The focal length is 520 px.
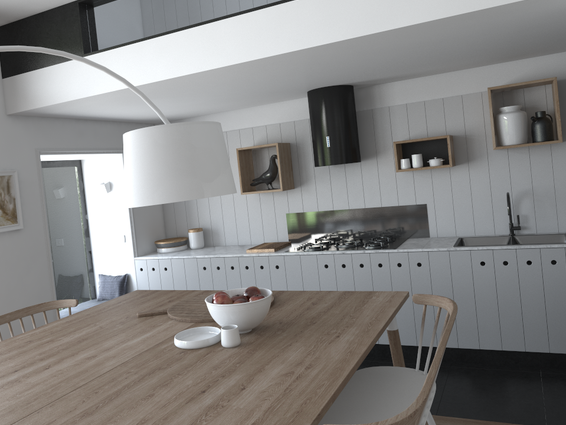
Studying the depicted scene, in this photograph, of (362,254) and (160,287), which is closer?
(362,254)

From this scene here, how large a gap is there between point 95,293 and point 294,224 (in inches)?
90.8

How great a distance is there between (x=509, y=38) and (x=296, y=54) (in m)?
1.39

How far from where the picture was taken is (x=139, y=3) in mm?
3468

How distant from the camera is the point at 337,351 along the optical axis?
6.78ft

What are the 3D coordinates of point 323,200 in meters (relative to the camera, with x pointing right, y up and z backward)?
(0.39, 0.12, -5.03)

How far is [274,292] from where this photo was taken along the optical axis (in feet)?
10.3

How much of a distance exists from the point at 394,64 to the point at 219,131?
7.16ft

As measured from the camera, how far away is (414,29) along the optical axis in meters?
2.83

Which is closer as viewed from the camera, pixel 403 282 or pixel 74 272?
pixel 403 282

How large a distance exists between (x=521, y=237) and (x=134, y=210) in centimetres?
361

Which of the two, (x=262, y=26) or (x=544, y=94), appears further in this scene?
(x=544, y=94)

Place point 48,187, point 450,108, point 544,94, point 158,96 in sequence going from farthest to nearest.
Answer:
point 48,187, point 450,108, point 544,94, point 158,96

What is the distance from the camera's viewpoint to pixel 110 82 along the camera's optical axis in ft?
11.6

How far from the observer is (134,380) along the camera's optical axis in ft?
6.38

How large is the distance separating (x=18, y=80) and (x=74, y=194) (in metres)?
1.70

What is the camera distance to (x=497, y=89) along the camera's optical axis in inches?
163

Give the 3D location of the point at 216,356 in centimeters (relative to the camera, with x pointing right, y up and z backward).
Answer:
(-27, -58, -213)

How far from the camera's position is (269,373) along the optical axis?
1904 mm

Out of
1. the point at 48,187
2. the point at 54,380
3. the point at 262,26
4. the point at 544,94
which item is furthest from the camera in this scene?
the point at 48,187

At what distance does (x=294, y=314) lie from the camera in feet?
8.65

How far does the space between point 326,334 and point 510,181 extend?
2802 mm

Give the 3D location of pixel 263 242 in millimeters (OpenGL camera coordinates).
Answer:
(-200, -305, -5340)
